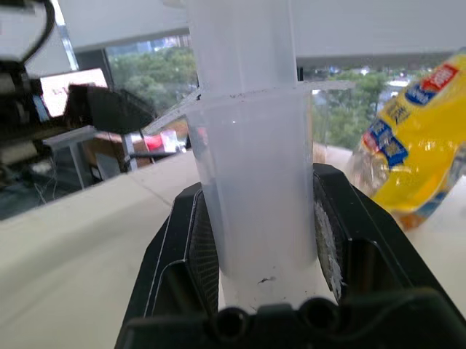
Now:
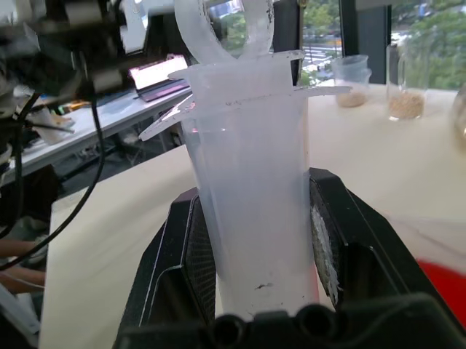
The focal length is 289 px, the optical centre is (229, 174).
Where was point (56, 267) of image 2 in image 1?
out of view
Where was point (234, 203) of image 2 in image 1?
moved
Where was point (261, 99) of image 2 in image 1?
moved
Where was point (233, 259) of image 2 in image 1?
moved
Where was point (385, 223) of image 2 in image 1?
on the gripper
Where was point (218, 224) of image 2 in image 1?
moved
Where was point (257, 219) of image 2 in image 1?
moved
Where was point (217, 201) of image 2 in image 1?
moved
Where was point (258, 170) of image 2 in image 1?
moved
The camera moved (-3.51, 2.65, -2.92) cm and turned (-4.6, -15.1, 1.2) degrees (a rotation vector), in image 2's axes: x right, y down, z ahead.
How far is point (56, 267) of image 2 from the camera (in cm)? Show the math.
Match in image 1: out of view, so can't triangulate
Depth ≈ 38.5 cm
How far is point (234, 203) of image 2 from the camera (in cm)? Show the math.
Match in image 1: it moved, so can't triangulate
Depth ≈ 7.7 cm
